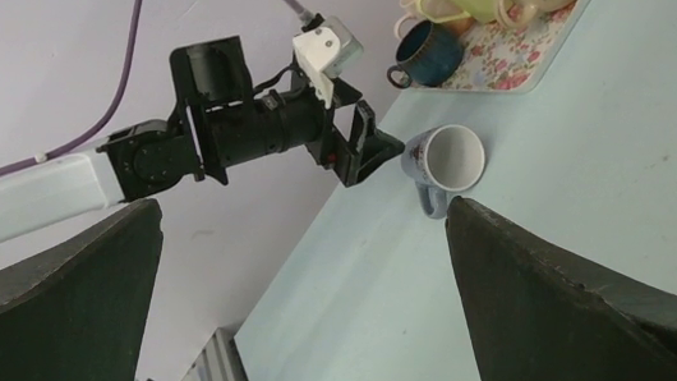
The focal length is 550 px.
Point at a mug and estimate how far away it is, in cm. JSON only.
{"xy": [442, 161], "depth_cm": 60.3}
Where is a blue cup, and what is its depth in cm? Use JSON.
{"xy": [431, 53], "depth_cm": 73.1}
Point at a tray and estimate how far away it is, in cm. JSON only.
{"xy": [510, 54], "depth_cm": 65.7}
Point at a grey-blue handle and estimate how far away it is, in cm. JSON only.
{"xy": [431, 194], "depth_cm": 61.1}
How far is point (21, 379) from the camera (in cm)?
7.6
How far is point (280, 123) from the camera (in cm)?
52.7
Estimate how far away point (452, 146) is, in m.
0.602
